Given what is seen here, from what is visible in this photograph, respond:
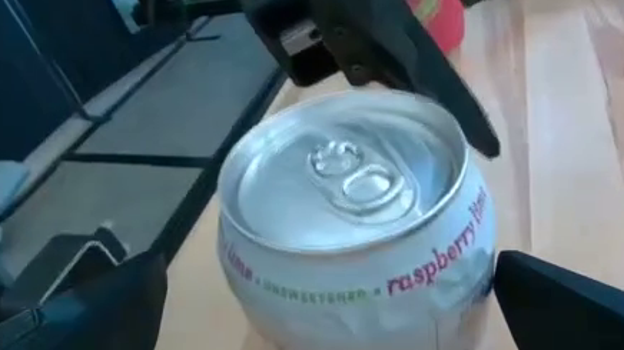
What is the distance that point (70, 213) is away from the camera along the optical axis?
1660 mm

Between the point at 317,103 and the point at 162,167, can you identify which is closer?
the point at 317,103

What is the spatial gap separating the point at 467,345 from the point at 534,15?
36.6cm

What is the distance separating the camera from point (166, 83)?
2.354 meters

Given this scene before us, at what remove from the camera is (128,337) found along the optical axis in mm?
84

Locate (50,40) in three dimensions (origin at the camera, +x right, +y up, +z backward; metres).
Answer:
(-1.211, 0.622, -2.144)

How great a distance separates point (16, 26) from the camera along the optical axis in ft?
6.575

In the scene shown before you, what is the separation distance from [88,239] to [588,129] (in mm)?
274

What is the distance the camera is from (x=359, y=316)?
0.091 metres

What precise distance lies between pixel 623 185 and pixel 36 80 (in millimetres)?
2377

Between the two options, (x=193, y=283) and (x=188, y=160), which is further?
(x=188, y=160)

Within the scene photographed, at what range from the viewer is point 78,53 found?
2277 millimetres

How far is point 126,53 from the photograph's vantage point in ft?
8.379

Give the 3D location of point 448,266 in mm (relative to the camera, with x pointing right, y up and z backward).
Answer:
(27, -18, -93)

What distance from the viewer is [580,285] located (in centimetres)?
8.6

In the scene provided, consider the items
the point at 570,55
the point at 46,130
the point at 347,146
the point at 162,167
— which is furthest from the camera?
the point at 46,130

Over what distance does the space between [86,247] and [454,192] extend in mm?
170
